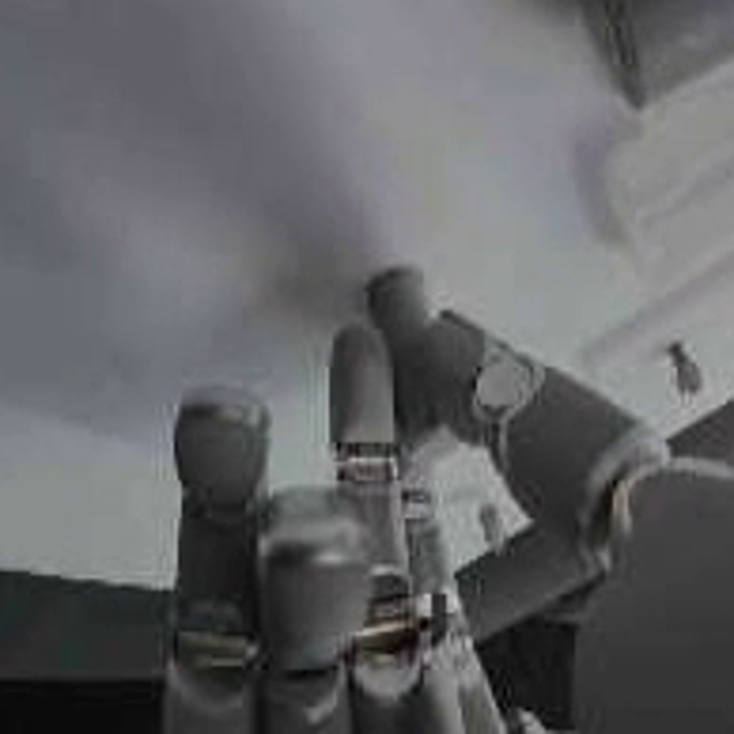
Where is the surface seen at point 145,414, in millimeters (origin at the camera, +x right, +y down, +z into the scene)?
(-69, 9, 156)

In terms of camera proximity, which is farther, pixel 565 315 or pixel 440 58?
pixel 565 315

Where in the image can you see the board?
[130,66]

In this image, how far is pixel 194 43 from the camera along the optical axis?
94 mm

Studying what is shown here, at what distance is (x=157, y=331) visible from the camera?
5.25 inches

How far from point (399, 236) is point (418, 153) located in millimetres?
20

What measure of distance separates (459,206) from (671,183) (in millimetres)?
72

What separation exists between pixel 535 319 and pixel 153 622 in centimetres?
27.3

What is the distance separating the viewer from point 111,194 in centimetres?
10.5

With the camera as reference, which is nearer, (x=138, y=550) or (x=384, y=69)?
(x=384, y=69)

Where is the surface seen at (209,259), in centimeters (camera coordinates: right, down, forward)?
(-3.8, -2.1, 12.4)

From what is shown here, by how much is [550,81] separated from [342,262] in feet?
0.210

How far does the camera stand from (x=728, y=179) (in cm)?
14.5

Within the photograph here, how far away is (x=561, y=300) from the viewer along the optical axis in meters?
0.179

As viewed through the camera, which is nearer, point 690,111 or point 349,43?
point 349,43

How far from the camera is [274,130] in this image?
0.110 m

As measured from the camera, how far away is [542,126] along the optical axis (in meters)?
0.127

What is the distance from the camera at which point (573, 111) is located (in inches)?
4.91
